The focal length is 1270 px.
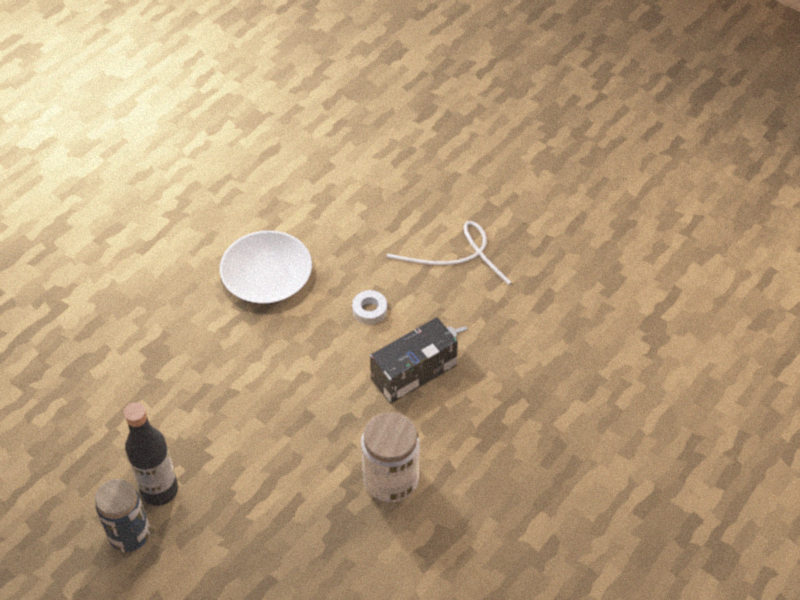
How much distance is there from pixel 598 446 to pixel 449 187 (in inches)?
23.58

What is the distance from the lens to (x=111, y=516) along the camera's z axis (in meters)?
1.837

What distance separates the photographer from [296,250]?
7.402 feet

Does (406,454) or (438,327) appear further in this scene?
(438,327)

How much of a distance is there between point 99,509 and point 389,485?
1.408 feet

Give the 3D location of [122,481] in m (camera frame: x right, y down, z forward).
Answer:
(-0.406, 0.266, 1.863)

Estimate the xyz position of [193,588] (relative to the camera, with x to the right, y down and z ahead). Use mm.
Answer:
(-308, 430, 1896)

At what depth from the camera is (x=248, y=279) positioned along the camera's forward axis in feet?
7.341

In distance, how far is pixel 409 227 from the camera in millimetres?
2313

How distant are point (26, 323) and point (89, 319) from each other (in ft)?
0.352

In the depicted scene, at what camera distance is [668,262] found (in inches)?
89.15

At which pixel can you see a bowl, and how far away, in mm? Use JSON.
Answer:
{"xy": [265, 266], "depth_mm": 2255}

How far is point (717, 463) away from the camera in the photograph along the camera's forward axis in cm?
202.1

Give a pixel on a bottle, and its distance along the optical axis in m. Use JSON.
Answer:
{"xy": [149, 458], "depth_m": 1.865}

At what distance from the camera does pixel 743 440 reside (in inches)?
80.57

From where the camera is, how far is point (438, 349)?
2.062 m

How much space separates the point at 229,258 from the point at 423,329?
39.2 centimetres

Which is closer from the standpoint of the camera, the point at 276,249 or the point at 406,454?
the point at 406,454

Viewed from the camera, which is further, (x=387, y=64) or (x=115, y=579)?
(x=387, y=64)
